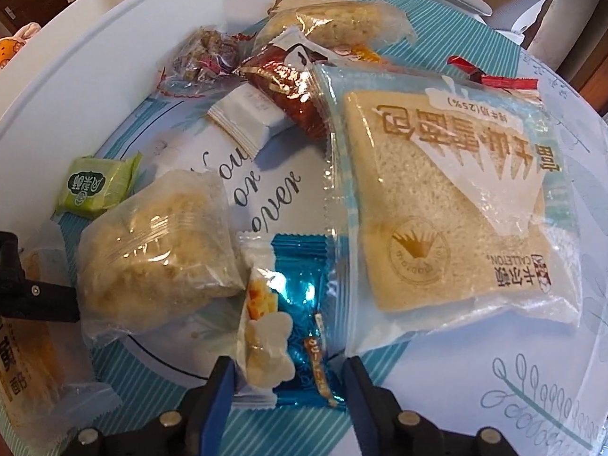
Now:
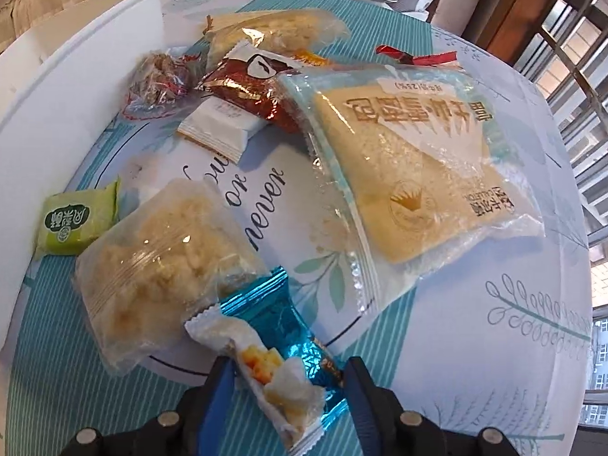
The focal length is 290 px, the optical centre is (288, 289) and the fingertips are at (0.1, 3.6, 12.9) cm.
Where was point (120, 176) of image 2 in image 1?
[142, 152]
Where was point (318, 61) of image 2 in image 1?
[374, 60]
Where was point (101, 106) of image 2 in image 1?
[143, 75]
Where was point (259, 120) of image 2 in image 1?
[285, 118]
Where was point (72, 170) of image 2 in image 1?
[105, 135]
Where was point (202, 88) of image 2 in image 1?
[238, 73]
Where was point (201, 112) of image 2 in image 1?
[232, 99]
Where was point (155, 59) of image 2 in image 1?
[203, 35]
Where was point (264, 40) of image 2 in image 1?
[316, 29]
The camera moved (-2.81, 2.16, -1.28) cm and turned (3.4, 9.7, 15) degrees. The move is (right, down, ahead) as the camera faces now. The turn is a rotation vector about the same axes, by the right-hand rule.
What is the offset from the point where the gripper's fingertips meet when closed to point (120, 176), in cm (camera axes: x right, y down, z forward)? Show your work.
Same point in image 1: (142, 152)
Lens distortion: significant, but it mostly cancels in the depth
Without the rotation = (142, 152) rotated by (-3.4, -9.7, -15) degrees = (46, 210)
Shift in x = 46 - 120 = -74 px
Pixels from centre = 46 - 288 = -242 px
Depth = (focal length · move right - pixels from centre · move ahead) / shift = (290 · (-2.81) - (-242) · (-1.28)) / (-74) = (-814.9 - 309.76) / (-74) = -1124.66 / (-74) = 15.2 cm
Right of the camera ≈ -10.8 cm
Down from the camera ≈ -7.1 cm
Offset = (right, down, depth) - fingertips = (-10.8, -7.1, 15.2) - (0.1, 3.6, 12.9) = (-10.9, -10.7, 2.3) cm
Between the fingers? no
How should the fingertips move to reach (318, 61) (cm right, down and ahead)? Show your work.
Same point in image 1: (374, 60)
Lens distortion: significant, but it mostly cancels in the depth
Without the rotation = (374, 60) rotated by (-3.4, -9.7, -15) degrees = (265, 83)
Shift in x = 265 - 318 = -53 px
Pixels from centre = 265 - 288 = -23 px
Depth = (focal length · move right - pixels from centre · move ahead) / shift = (290 · (-2.81) - (-23) · (-1.28)) / (-53) = (-814.9 - 29.44) / (-53) = -844.34 / (-53) = 15.9 cm
Right of the camera ≈ 2.1 cm
Down from the camera ≈ -16.3 cm
Offset = (right, down, depth) - fingertips = (2.1, -16.3, 15.9) - (0.1, 3.6, 12.9) = (2.0, -19.9, 3.0) cm
Between the fingers? no
